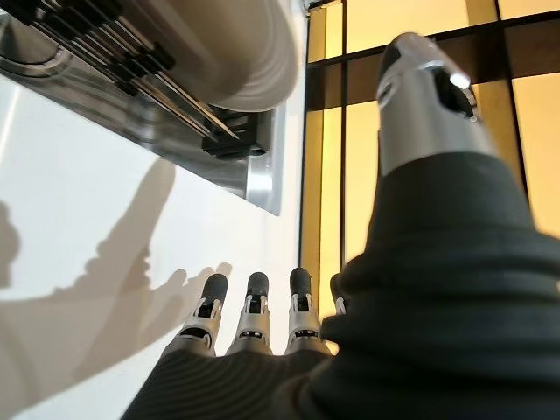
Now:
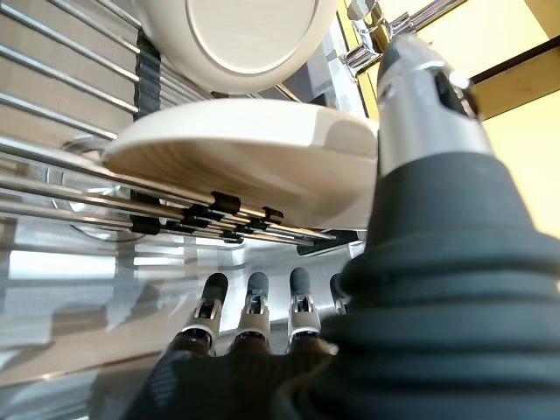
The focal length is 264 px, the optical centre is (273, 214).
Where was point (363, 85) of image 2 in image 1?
[315, 19]
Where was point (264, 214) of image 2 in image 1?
[153, 48]
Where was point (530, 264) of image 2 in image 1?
on the gripper
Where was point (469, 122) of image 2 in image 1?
on the gripper
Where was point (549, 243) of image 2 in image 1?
on the gripper
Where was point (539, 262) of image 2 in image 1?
on the gripper
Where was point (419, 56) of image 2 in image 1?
on the gripper
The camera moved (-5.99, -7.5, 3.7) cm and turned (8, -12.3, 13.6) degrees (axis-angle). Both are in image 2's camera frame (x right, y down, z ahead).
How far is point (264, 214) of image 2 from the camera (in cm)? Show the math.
Match in image 1: (153, 48)
Lens distortion: small
With the camera's turn undone = (153, 48) rotated by (-8, 12.3, -13.6) degrees = (195, 127)
Shift in y = 127 - 214 = -87 px
Pixels from centre = 127 - 214 = -87 px
Depth = (focal length * move down - pixels from centre * move ahead) / shift = (264 * (-7.5) - (-87) * 3.7) / (-87) = (-1980 - (-321.9)) / (-87) = -1658.1 / (-87) = 19.1 cm
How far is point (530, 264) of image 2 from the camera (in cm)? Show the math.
Match in image 1: it moves with the camera, so can't triangulate
Depth by eye ≈ 4.1 cm
